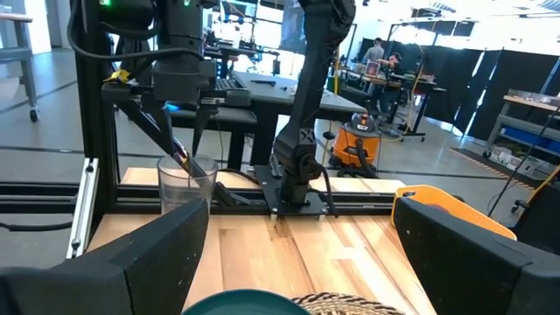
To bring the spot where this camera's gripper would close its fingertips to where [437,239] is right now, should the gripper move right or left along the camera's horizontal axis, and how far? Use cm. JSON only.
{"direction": "right", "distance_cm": 3.7}

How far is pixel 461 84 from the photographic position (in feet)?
16.178

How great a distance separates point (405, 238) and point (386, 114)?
16.752 feet

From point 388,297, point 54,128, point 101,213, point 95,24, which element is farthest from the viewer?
point 54,128

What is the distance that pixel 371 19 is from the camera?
191.48 inches

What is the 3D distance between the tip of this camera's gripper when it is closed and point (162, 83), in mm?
279

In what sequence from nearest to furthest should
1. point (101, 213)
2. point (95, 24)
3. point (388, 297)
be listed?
point (95, 24) < point (388, 297) < point (101, 213)

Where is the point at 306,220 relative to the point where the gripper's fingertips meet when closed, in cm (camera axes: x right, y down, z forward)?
(4.9, 11.0, 48.5)

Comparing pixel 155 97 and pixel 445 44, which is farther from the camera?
pixel 445 44

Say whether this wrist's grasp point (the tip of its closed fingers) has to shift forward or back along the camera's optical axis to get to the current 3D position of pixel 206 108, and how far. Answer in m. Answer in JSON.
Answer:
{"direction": "forward", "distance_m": 0.274}

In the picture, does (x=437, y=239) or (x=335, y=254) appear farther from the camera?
(x=335, y=254)

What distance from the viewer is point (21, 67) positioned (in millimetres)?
2894

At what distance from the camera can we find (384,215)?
664 millimetres

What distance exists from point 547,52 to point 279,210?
5764 millimetres

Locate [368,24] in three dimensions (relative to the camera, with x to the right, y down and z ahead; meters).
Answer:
(1.581, -2.357, 4.892)

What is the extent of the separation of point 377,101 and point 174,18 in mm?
5012

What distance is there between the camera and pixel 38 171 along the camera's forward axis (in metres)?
2.051

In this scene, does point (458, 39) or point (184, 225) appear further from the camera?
point (458, 39)

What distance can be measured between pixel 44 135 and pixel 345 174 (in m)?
2.908

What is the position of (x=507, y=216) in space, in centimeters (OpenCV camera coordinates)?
(221.9, 55.5, 269.5)

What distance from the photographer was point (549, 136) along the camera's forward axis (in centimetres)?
353.0

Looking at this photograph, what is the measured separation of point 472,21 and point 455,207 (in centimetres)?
560.9

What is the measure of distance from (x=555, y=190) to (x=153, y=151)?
3.097 meters

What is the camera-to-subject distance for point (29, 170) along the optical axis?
80.33 inches

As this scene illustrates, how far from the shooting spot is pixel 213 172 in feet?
1.539

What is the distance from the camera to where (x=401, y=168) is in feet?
10.807

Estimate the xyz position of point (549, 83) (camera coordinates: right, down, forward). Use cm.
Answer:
(392.2, -109.4, 404.9)
